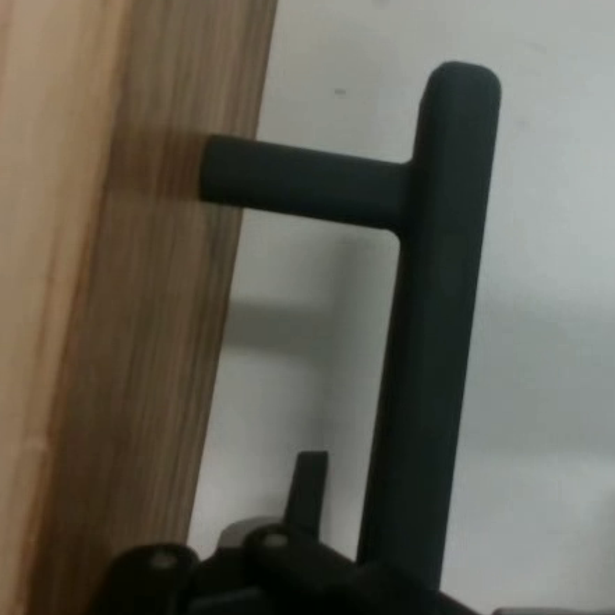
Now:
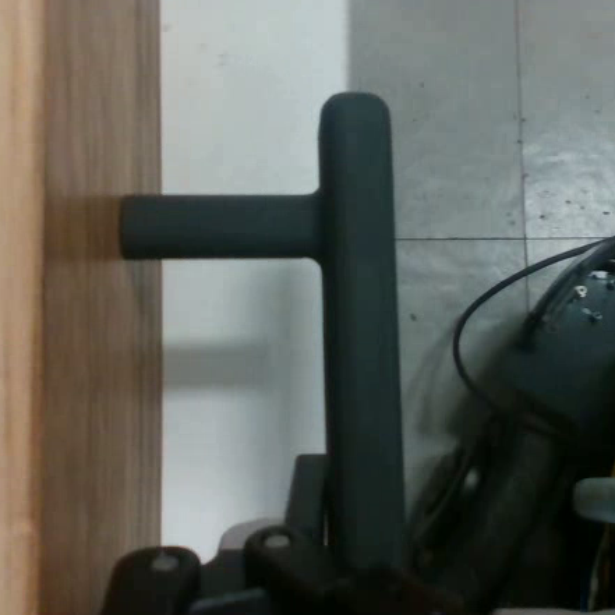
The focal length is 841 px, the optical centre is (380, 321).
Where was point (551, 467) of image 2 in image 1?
out of view
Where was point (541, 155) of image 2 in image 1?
out of view
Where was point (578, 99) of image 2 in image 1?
out of view
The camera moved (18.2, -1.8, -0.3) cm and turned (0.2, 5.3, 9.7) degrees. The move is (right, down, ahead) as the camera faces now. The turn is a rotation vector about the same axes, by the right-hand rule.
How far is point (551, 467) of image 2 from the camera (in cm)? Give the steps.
Match in image 1: out of view, so can't triangulate
Depth ≈ 62.2 cm
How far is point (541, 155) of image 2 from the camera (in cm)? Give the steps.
Match in image 1: out of view, so can't triangulate
Depth ≈ 81.8 cm
